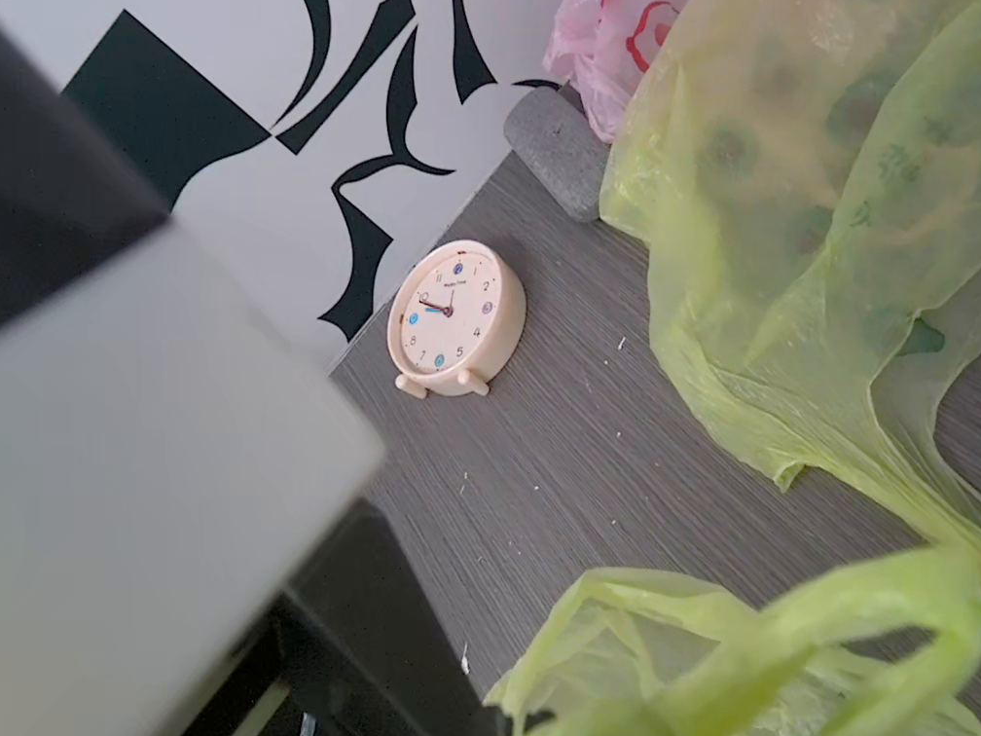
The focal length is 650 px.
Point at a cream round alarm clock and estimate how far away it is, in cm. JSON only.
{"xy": [458, 312], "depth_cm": 54.9}
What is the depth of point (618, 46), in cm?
51.9
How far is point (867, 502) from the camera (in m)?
0.37
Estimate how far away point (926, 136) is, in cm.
39.2
